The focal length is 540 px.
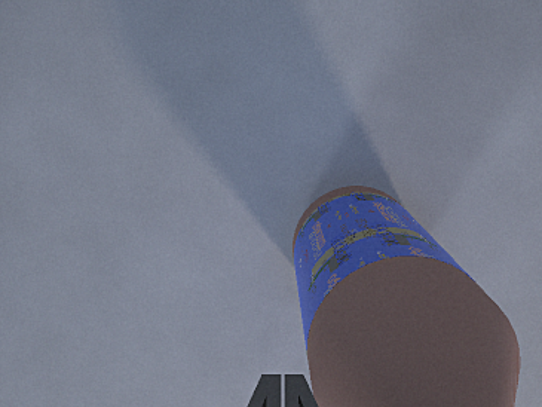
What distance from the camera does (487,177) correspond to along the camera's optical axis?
0.915 feet

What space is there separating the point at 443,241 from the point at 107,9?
0.206m

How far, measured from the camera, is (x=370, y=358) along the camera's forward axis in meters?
0.146

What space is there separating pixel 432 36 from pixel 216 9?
0.106 metres

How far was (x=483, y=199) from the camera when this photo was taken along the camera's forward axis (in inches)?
11.10

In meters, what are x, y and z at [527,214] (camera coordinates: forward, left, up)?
(0.284, -0.138, -0.006)

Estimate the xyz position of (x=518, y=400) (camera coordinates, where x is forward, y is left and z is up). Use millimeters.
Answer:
(312, -147, -117)

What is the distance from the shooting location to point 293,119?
0.271 m

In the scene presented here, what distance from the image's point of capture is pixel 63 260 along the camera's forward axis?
28.8 centimetres

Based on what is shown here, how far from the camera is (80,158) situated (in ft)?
0.903

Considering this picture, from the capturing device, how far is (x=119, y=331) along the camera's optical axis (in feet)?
0.981

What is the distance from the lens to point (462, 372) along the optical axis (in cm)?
13.6

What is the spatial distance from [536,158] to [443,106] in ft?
0.191
